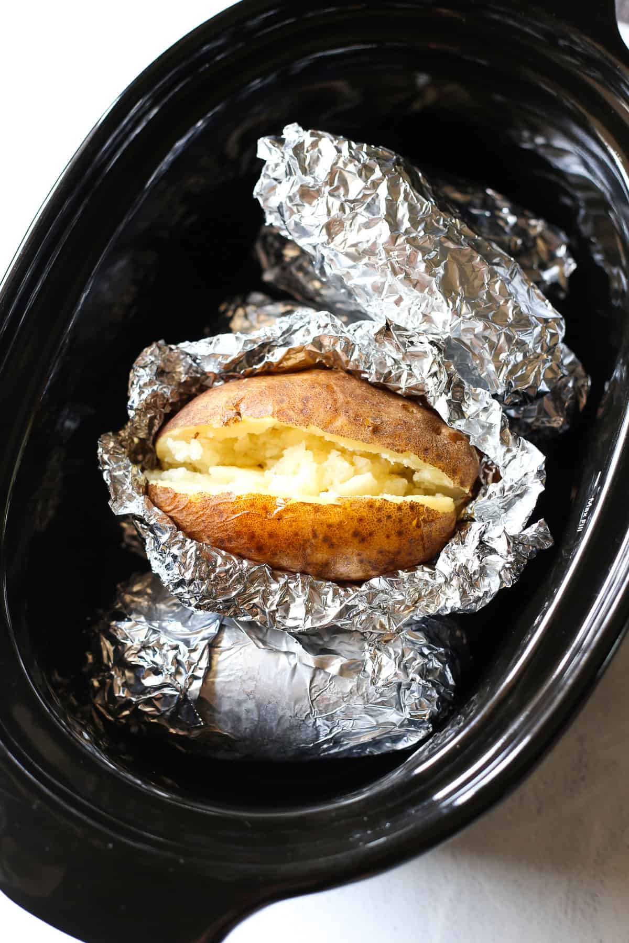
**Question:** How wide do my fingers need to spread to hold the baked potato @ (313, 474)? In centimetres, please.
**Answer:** Maybe 7.8 centimetres.

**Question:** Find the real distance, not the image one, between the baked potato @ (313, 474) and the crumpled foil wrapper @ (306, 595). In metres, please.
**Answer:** About 0.047 metres.

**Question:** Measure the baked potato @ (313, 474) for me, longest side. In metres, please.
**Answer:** I'd guess 0.122 metres.

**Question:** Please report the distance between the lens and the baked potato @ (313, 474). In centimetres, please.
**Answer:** Looks like 43.1 centimetres.

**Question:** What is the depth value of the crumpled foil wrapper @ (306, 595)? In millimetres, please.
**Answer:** Its depth is about 432 millimetres.

